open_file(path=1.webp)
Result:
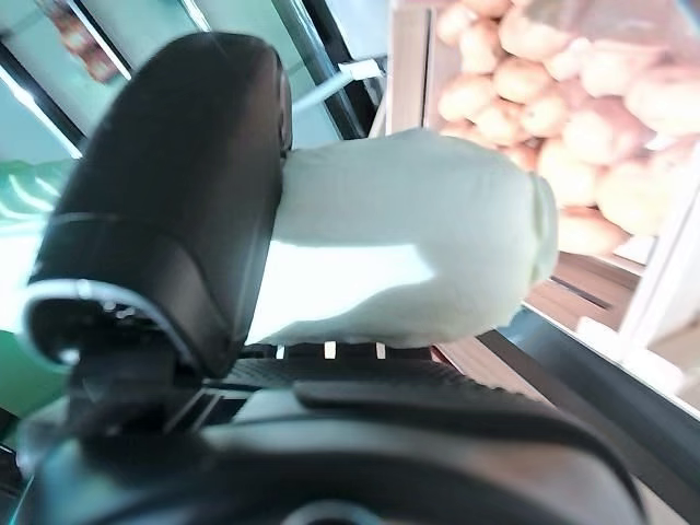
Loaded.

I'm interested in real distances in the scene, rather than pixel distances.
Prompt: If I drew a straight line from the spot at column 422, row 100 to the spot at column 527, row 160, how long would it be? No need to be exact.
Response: 0.21 meters

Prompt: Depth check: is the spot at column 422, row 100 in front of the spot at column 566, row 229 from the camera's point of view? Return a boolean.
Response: false

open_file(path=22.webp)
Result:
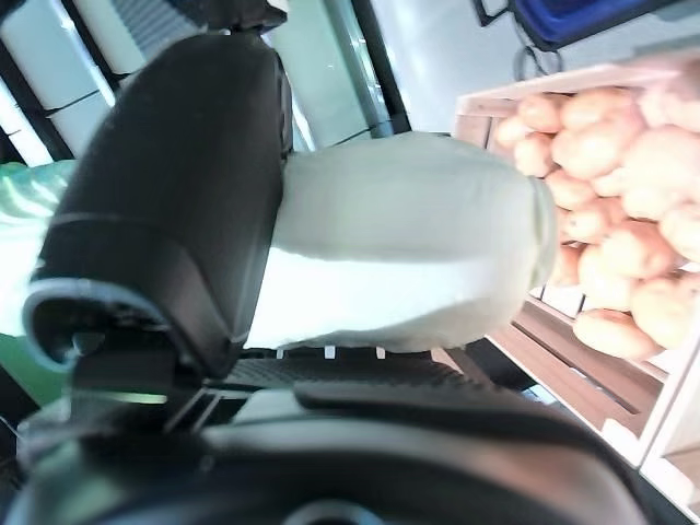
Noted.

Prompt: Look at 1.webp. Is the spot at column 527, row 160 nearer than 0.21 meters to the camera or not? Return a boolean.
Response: false

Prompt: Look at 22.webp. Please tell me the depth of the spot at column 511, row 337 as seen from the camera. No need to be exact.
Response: 0.54 meters

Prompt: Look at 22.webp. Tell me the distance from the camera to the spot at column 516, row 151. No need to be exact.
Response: 0.56 meters

